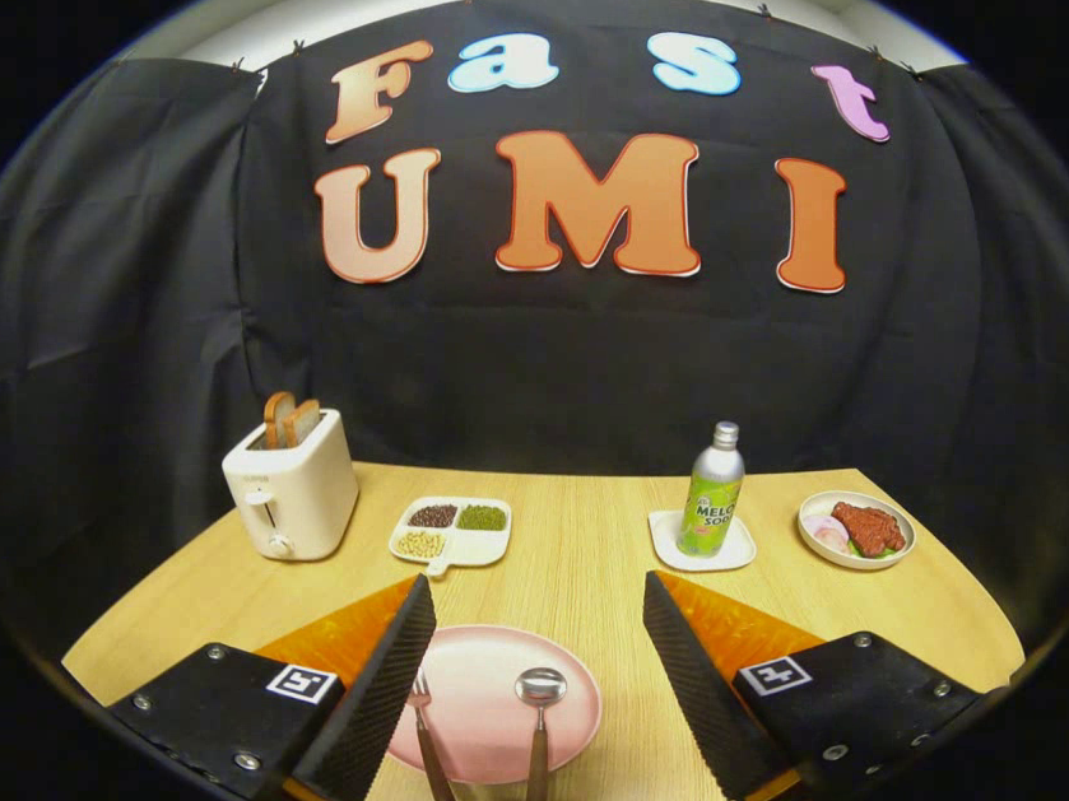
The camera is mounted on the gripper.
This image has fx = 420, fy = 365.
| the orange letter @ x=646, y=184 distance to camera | 58cm |
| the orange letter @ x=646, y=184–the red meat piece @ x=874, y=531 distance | 70cm |
